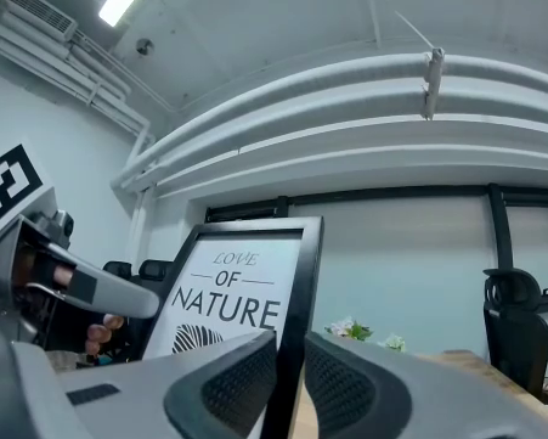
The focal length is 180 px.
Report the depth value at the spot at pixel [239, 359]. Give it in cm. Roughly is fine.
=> 6
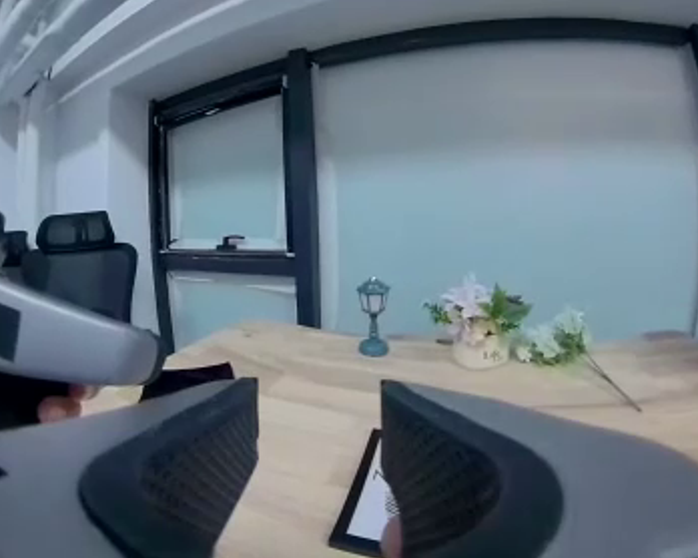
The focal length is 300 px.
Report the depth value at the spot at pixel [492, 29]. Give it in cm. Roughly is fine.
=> 83
